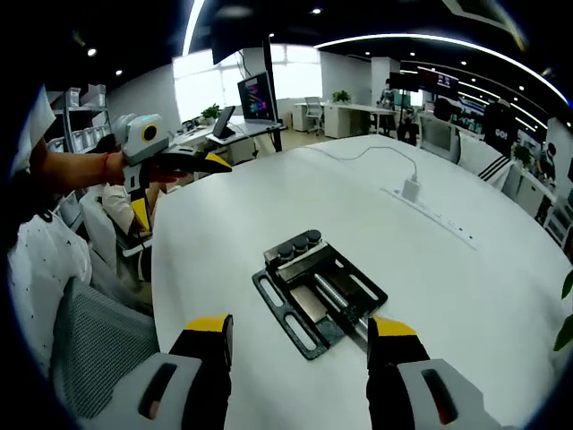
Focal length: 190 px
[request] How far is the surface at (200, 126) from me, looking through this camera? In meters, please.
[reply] 2.366 meters.
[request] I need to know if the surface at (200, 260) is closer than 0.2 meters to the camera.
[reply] No.
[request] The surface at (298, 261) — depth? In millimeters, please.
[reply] 239 millimeters.
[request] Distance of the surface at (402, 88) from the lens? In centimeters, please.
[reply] 212.6 centimeters.
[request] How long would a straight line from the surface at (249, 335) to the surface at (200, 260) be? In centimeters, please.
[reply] 17.2 centimeters.
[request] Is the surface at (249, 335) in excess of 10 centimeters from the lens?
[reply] Yes.
